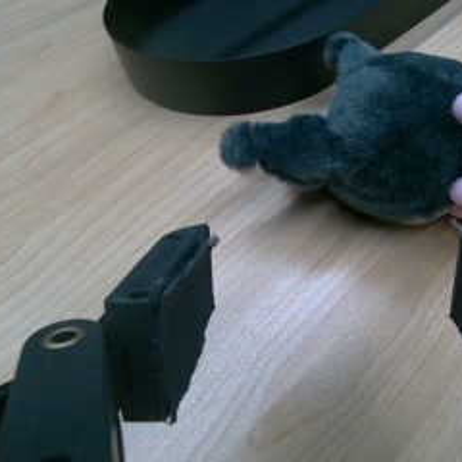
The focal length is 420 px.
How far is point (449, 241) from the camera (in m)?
0.16
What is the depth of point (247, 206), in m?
0.18
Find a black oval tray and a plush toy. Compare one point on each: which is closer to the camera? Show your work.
Black oval tray: pixel (230, 33), depth ≈ 26.1 cm
Plush toy: pixel (439, 139), depth ≈ 13.2 cm
Depths: 13.2 < 26.1
Answer: plush toy
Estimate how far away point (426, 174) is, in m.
0.13
